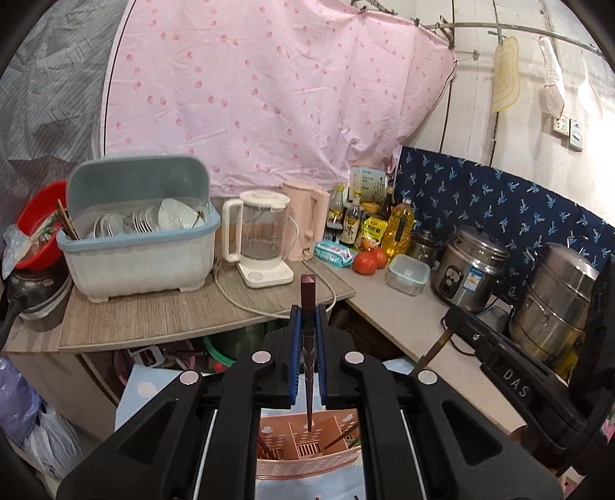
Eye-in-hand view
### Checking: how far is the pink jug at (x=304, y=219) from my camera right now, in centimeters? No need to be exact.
72 cm.

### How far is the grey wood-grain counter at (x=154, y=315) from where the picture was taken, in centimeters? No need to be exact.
43 cm.

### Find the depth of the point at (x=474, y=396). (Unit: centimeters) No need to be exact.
37 cm.

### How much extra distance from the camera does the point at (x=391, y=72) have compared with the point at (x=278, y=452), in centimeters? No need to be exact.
51 cm.

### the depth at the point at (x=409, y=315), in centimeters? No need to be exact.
65 cm.

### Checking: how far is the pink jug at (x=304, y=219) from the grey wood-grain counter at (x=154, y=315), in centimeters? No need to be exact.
50 cm.

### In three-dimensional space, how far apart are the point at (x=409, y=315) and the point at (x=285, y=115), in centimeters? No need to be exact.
76 cm.

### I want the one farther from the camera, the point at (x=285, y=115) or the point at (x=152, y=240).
The point at (x=285, y=115).

